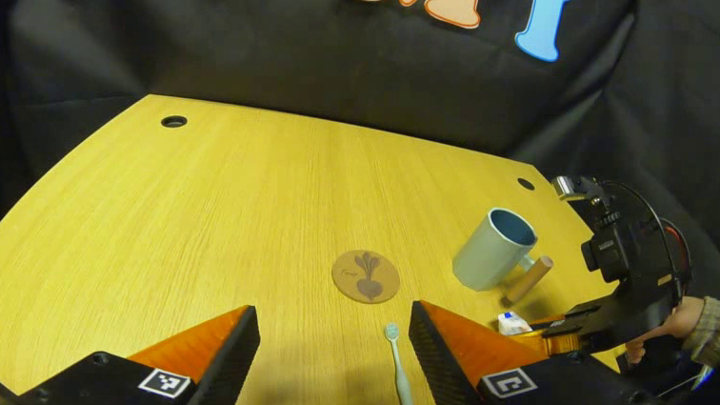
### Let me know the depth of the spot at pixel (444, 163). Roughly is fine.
27 inches

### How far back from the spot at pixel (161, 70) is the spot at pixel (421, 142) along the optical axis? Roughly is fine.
9 inches

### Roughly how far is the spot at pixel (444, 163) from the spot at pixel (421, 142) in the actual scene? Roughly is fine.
4 inches

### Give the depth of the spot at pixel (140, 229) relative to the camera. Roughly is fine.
12 inches

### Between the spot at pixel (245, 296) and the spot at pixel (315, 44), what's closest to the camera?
The spot at pixel (245, 296)

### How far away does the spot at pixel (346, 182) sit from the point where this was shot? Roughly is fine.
20 inches

